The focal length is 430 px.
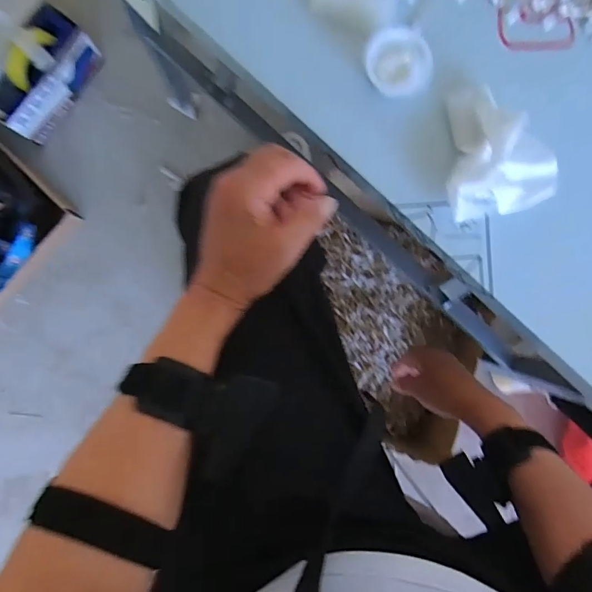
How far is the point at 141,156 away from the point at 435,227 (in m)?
0.714

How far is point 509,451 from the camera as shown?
386 mm

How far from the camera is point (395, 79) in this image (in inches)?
14.59

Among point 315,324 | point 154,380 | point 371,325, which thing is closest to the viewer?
point 154,380

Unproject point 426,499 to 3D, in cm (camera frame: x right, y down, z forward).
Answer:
(19.5, 30.5, 64.4)

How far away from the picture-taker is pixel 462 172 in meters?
0.366

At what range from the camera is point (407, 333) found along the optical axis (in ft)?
2.571

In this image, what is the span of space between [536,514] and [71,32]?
92.4 centimetres

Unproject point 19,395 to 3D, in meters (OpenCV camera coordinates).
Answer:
(-0.528, 0.191, 0.821)

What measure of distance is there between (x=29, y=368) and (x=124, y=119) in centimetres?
52.0

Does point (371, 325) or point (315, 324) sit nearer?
point (315, 324)

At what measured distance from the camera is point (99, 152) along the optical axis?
0.856 metres

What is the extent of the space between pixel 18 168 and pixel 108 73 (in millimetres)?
251

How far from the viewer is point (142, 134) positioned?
34.63 inches

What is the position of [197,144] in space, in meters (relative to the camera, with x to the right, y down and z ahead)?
(-0.197, -0.304, 0.864)

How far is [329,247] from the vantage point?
2.709 ft

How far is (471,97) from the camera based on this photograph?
376 mm

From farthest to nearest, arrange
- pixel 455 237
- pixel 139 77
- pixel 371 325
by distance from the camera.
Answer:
1. pixel 139 77
2. pixel 371 325
3. pixel 455 237

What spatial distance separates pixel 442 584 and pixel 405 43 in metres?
0.403

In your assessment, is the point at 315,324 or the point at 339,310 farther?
the point at 339,310

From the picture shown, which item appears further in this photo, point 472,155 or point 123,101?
point 123,101

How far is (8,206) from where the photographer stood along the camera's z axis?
727 millimetres

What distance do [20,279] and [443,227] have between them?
0.750 meters
